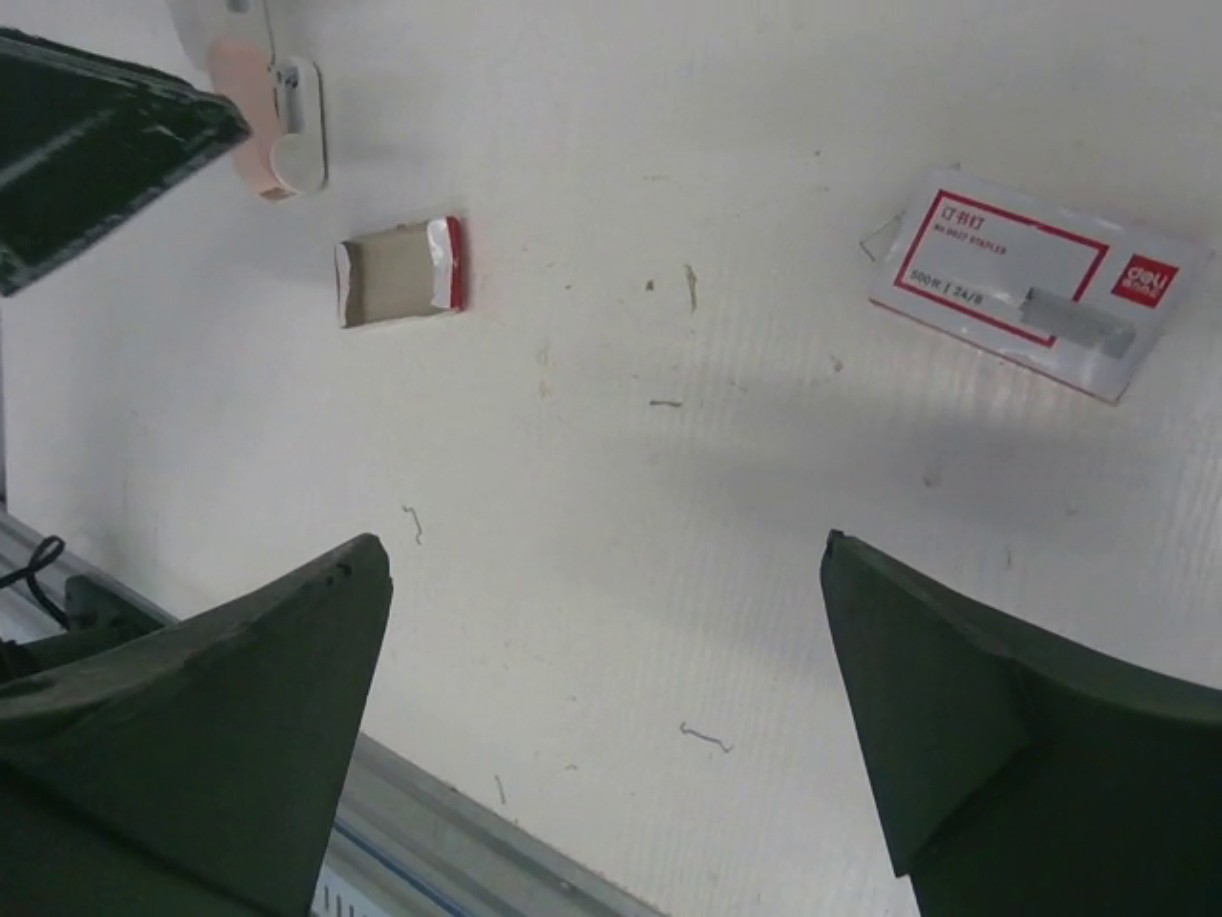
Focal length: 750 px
Measured end to end, the red-and-white cardboard box at (x=1062, y=291) is approximately 6.6 centimetres.
The red-and-white cardboard box at (x=1062, y=291) has a depth from the camera of 18.2 centimetres.
The width of the red-and-white cardboard box at (x=1062, y=291) is 3.7 centimetres.
